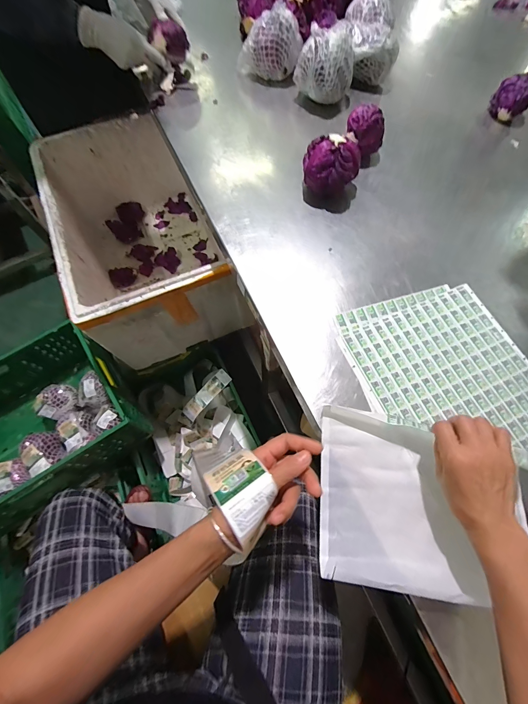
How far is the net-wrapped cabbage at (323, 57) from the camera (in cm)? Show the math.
Endpoints: (315, 22), (315, 103)
Physical span ~ 18.9 cm
Span in the image = 103 - 22 = 81 px
Focal length ~ 300 px
Distance = focal length * physical span / span in the image = 300 * 18.9 / 81 = 70.0 cm
